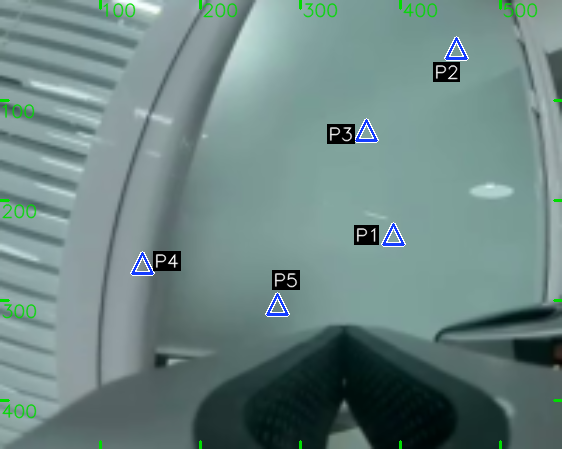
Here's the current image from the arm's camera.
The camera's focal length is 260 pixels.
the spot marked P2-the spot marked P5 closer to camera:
the spot marked P5
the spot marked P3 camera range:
28.3 centimetres
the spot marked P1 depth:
29.1 centimetres
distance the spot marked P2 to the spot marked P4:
60.8 centimetres
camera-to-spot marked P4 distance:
17.8 centimetres
